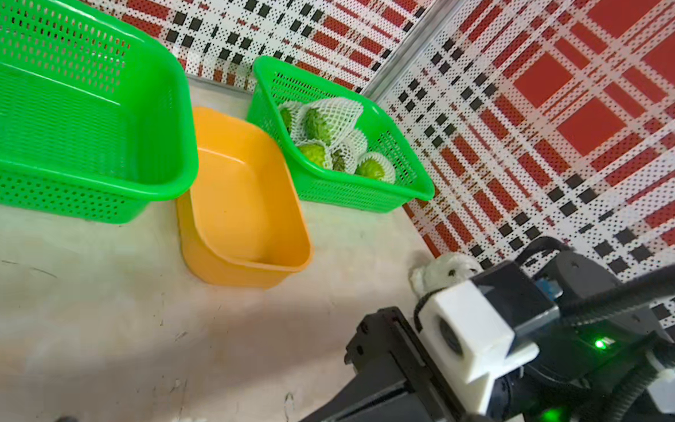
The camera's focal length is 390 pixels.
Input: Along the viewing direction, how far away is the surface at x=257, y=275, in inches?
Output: From the viewpoint of this photo, the surface at x=257, y=275 is 17.0 inches away.
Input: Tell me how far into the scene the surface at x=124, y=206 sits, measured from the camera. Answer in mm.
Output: The surface at x=124, y=206 appears at a camera distance of 355 millimetres.
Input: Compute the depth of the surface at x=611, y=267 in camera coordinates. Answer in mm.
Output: The surface at x=611, y=267 appears at a camera distance of 725 millimetres.
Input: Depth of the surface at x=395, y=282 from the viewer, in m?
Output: The camera is separated from the surface at x=395, y=282 by 0.695 metres.
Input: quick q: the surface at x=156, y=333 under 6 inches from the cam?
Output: no
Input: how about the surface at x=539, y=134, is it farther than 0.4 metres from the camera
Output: yes
